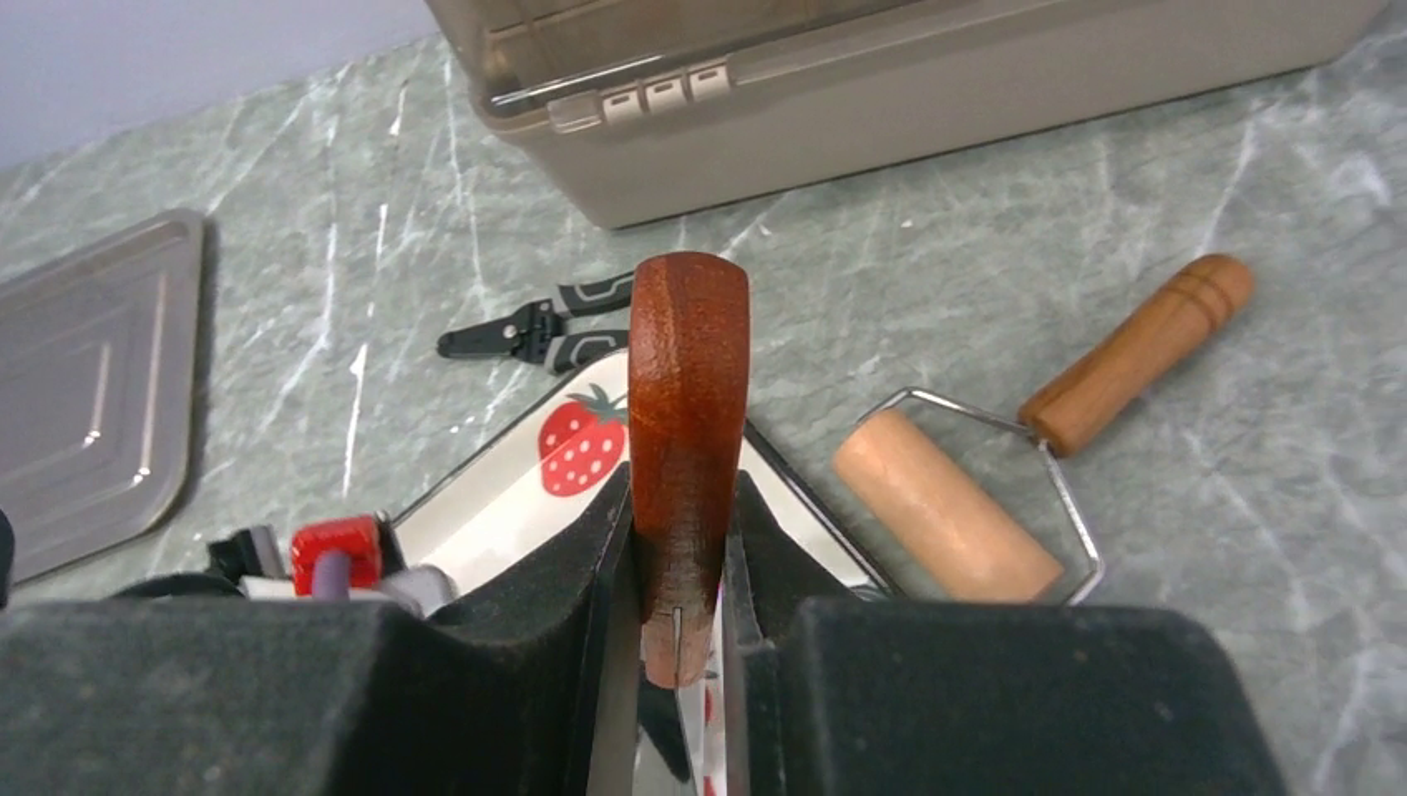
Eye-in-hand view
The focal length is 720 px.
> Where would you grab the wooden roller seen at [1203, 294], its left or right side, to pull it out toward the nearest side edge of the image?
right
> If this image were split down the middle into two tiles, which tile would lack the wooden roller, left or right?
left
